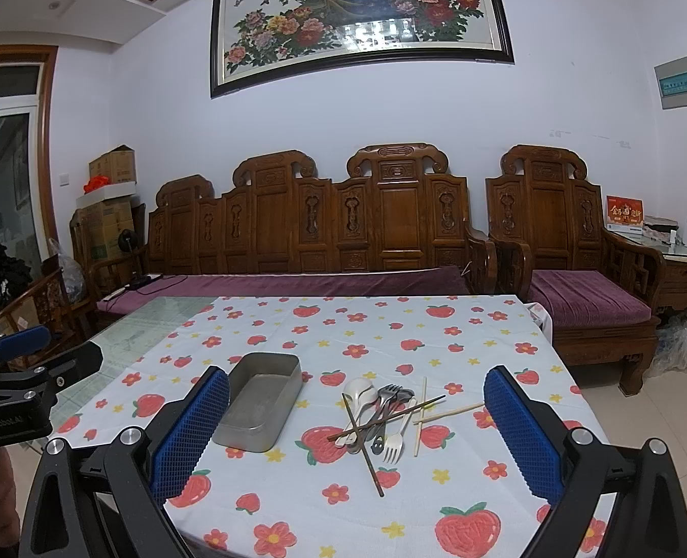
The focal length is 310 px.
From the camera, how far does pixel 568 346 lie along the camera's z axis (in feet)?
2.88

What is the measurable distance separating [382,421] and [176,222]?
1956 mm

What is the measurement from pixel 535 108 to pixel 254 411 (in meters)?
1.80

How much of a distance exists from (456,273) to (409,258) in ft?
0.84

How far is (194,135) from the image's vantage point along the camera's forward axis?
1746mm

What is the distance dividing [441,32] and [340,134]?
83.3cm

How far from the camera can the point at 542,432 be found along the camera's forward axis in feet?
0.22

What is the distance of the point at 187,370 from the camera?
637 millimetres

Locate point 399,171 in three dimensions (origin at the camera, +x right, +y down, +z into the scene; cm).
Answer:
(28.0, -54.9, 151.5)

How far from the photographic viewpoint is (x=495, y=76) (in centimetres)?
125.8

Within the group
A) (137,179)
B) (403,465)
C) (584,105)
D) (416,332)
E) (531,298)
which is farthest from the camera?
(137,179)

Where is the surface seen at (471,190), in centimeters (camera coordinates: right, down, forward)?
(65.5, -45.8, 147.6)

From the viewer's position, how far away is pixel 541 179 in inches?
51.88

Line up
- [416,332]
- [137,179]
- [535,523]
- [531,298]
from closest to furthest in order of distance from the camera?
[535,523]
[416,332]
[531,298]
[137,179]

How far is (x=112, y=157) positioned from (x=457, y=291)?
241.7 cm

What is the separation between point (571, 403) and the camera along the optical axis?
40.6 cm

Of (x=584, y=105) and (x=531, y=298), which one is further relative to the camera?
(x=584, y=105)

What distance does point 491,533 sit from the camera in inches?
9.40

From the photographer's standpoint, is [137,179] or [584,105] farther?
[137,179]

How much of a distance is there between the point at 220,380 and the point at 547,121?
6.030 ft

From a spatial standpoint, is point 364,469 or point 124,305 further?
point 124,305

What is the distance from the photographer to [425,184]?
1.49m

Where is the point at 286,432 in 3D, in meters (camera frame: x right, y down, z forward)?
(-0.094, 0.246, 0.454)
